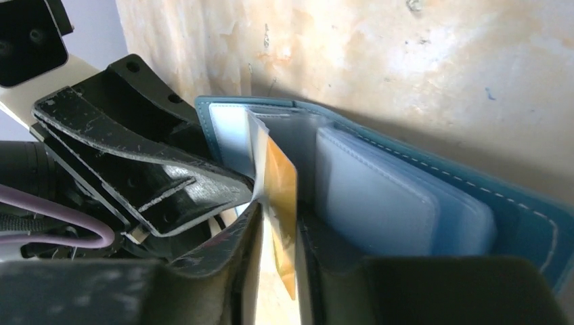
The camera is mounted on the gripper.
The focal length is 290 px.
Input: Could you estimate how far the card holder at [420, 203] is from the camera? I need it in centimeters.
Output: 7.0
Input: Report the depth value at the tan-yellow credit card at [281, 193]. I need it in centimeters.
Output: 12.1
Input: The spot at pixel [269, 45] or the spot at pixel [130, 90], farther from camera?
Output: spot at pixel [130, 90]
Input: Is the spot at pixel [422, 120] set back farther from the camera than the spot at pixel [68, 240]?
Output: No
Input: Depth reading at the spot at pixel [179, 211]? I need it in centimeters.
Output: 18.0
